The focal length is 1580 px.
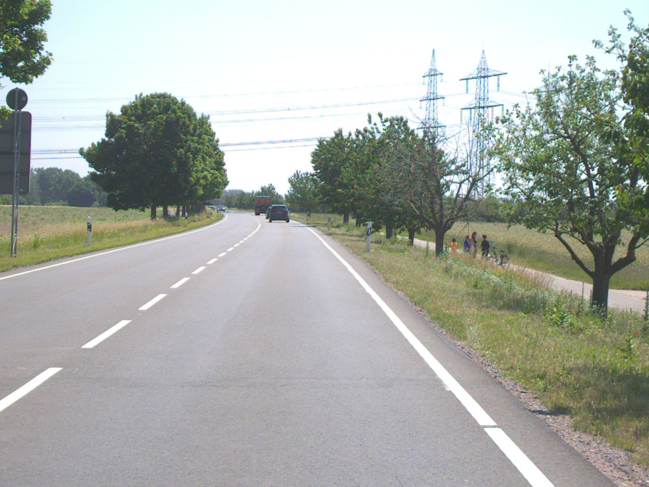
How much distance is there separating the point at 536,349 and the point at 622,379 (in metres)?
2.73

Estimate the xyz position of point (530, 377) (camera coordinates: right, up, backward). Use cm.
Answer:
(184, -119, -1420)

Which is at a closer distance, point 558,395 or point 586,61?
point 558,395

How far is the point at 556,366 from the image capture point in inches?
624

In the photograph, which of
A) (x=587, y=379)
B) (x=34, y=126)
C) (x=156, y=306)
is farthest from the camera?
(x=34, y=126)

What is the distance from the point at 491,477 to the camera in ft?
29.3

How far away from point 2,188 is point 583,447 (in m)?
34.9

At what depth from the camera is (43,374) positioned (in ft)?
45.6

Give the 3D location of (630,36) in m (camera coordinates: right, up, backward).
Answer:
(5.48, 3.68, -28.26)

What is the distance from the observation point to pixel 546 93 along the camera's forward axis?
27116mm

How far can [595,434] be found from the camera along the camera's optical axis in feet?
35.4

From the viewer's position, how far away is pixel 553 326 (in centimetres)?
2198

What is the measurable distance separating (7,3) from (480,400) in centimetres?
2525

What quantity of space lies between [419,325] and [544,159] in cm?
888

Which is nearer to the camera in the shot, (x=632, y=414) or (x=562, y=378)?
(x=632, y=414)

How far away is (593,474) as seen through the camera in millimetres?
9052

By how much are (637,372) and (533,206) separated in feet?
46.4

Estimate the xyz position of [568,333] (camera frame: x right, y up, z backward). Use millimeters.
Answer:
(3154, -1155, -20507)

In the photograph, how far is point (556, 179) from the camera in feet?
89.5

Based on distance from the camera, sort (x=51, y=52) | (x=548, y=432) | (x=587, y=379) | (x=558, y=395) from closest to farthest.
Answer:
(x=548, y=432), (x=558, y=395), (x=587, y=379), (x=51, y=52)

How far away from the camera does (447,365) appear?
15.1m

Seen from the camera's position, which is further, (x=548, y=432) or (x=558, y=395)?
(x=558, y=395)

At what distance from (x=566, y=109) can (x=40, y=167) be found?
2035 centimetres
